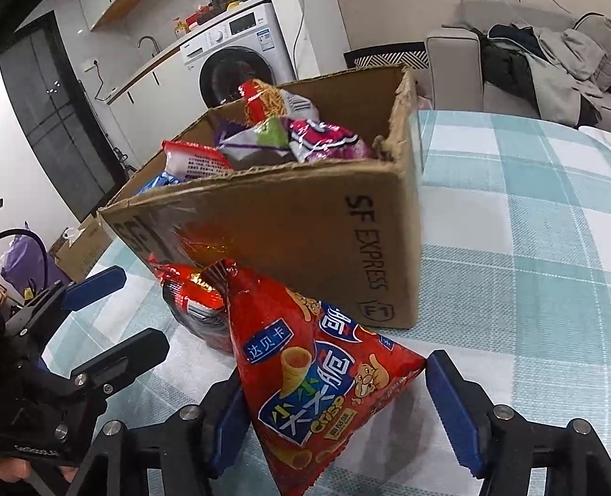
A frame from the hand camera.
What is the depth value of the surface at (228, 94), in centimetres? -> Roughly 148.8 centimetres.
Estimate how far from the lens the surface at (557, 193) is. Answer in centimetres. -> It's roughly 18.0 centimetres from the lens.
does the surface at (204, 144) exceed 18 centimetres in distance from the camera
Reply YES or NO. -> YES
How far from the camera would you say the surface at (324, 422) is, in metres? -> Estimated at 0.080 metres.
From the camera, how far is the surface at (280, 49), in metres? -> About 1.198 metres.
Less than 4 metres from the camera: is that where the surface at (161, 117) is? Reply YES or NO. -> YES
